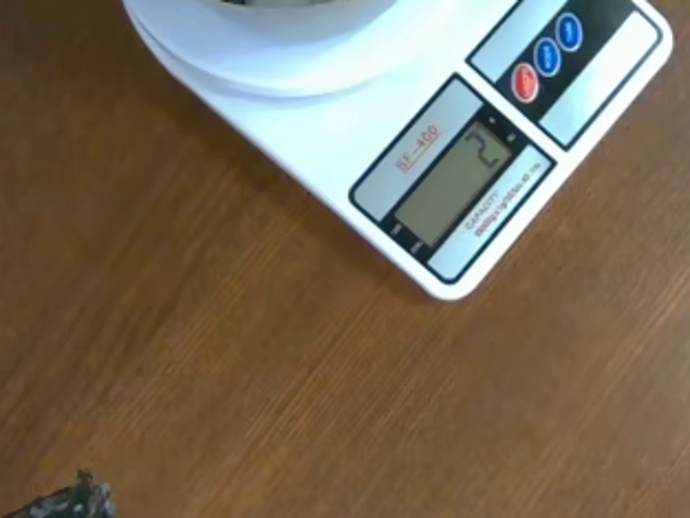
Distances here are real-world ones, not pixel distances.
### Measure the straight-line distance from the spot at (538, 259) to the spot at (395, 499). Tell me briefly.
Roughly 0.115 m in a straight line.

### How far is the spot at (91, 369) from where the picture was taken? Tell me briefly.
Maybe 0.311 m.

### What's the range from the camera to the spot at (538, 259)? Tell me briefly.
Around 0.295 m.

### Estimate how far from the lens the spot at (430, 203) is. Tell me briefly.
0.285 m, roughly.

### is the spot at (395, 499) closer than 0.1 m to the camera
Nope

